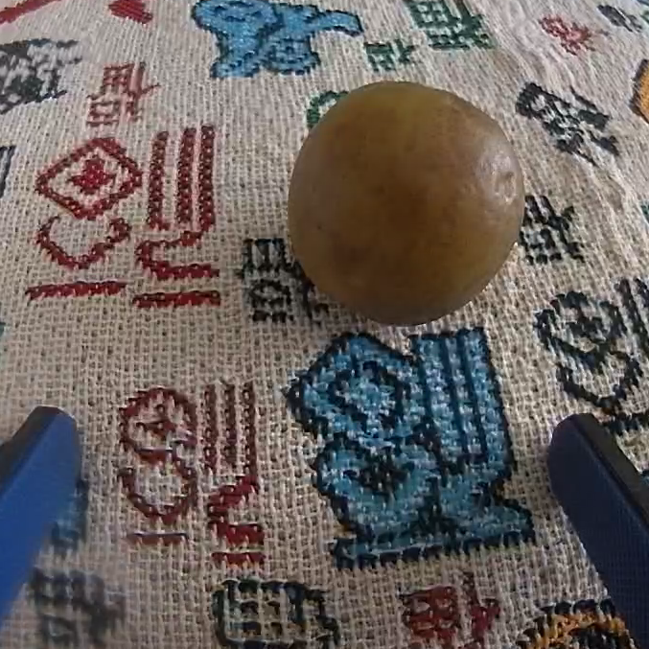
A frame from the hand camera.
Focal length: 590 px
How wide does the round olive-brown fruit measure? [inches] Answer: Approximately 1.8in.
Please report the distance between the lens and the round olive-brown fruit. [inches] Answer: That's 4.0in.
